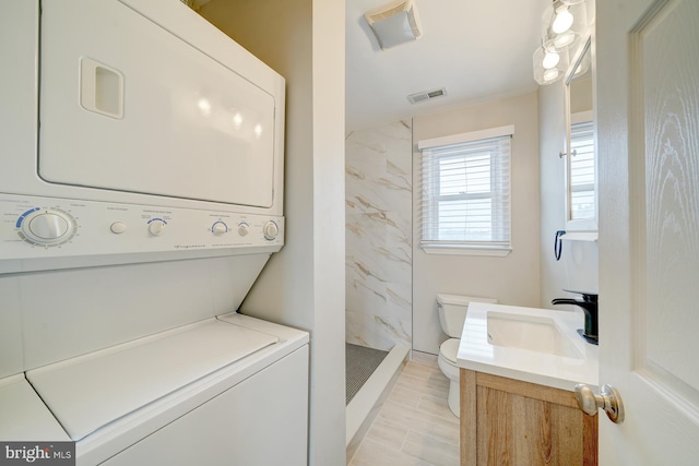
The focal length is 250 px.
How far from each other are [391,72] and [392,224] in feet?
4.58

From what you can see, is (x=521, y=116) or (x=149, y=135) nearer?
(x=149, y=135)

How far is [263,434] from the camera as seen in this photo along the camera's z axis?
0.75 meters

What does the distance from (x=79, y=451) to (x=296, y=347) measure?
54 cm

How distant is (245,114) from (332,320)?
2.88 feet

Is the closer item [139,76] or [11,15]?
[11,15]

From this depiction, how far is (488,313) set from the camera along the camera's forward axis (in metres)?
1.38

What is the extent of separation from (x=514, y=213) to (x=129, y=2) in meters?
2.58

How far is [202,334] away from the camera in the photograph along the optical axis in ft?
2.94

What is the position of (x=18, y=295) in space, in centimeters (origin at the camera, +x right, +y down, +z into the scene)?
(-73, 14, 54)

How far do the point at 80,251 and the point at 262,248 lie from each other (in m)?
0.49

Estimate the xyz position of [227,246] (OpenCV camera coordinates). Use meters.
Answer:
(-0.39, 0.04, 0.80)

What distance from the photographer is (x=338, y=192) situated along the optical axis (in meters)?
1.13

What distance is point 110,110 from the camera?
1.85 ft

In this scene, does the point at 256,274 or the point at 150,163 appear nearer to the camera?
the point at 150,163

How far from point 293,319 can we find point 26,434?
670mm

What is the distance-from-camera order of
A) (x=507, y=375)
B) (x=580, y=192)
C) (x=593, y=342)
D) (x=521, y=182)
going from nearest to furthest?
1. (x=507, y=375)
2. (x=593, y=342)
3. (x=580, y=192)
4. (x=521, y=182)

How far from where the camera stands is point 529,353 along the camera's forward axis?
95cm

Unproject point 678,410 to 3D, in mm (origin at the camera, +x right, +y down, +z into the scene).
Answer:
(495, 268, 370)

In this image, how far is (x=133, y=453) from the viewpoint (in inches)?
19.2

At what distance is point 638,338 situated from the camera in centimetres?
48

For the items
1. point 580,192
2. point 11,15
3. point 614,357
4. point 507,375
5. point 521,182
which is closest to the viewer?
point 11,15

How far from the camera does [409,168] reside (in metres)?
2.61
